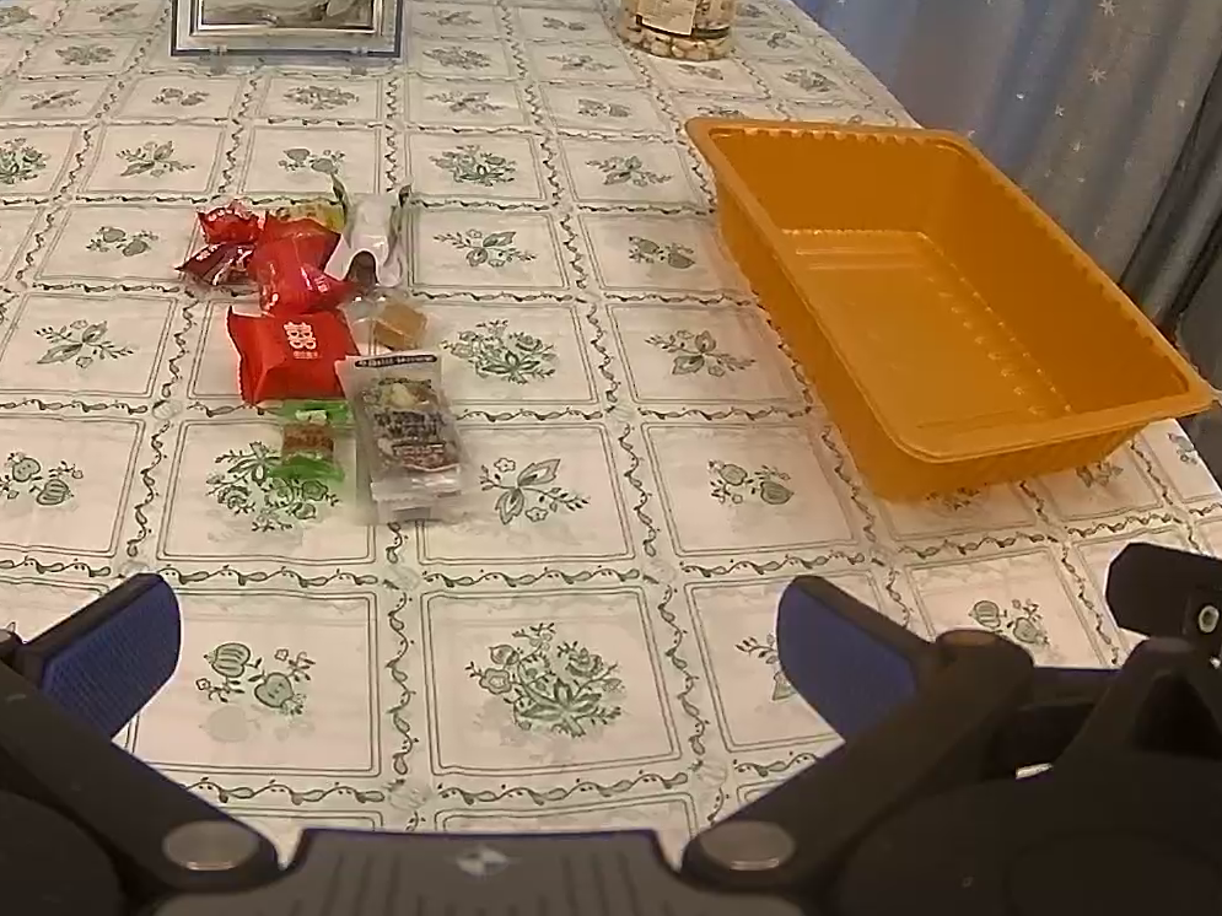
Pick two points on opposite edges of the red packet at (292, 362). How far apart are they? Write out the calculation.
Actual size ≈ 3.6 cm
Edge pixels: (289, 316), (295, 399)
Size in pixels = √((295 - 289)² + (399 - 316)²) = 83 px
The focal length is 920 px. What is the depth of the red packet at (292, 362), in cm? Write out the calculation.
Depth = focal length · actual size / size in pixels = 920 · 3.6 / 83 = 39.9 cm
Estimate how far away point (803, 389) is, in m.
0.44
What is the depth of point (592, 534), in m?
0.36
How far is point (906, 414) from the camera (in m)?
0.43
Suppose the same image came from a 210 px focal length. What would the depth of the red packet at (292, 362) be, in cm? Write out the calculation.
Depth = focal length · actual size / size in pixels = 210 · 3.6 / 83 = 9.1 cm
